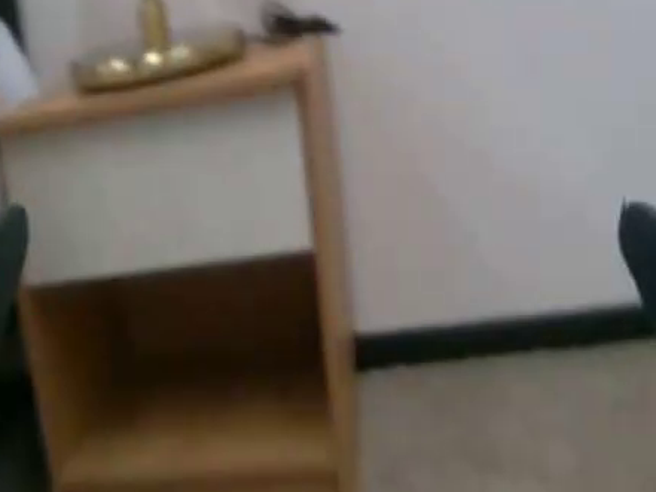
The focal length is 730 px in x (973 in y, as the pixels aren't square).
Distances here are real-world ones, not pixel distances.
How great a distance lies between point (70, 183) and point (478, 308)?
66.3 cm

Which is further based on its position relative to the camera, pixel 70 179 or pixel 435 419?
pixel 435 419

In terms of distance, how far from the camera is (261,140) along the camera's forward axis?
81.2 cm

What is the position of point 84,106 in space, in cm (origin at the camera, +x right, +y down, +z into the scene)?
(-27.8, -11.9, 80.3)

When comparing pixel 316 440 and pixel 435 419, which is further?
pixel 435 419

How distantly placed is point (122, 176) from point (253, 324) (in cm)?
38.9

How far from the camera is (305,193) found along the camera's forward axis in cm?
82.8

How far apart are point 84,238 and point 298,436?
338mm

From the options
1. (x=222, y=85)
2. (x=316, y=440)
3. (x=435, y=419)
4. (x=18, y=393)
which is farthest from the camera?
(x=18, y=393)

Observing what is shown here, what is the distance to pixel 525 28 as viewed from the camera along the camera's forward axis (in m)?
1.090

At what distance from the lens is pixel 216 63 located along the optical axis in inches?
34.34

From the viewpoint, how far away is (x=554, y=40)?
1.091m

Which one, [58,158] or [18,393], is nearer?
[58,158]

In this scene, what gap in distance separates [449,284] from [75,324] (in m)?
0.581

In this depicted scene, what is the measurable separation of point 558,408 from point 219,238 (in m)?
0.536

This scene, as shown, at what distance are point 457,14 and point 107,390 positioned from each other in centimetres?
67.2

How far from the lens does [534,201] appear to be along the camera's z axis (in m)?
1.149

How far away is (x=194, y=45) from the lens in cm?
87.0

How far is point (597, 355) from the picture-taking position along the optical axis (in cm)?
116.7

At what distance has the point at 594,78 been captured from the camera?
3.612 feet

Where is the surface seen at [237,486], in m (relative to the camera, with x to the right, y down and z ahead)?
(-0.119, 0.233, 0.938)

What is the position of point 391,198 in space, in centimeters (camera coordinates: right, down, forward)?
(9.7, -5.7, 116.0)

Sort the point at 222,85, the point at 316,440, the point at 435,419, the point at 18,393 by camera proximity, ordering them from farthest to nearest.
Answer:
the point at 18,393
the point at 435,419
the point at 316,440
the point at 222,85
